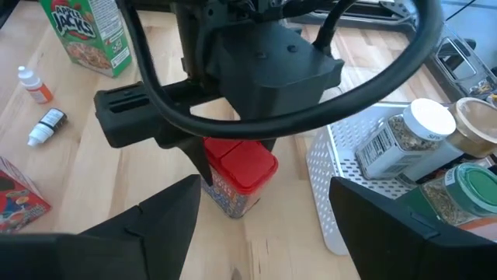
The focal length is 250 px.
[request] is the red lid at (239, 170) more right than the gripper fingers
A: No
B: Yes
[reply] A: No
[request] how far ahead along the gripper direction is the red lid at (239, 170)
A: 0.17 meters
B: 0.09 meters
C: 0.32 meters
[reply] B: 0.09 meters
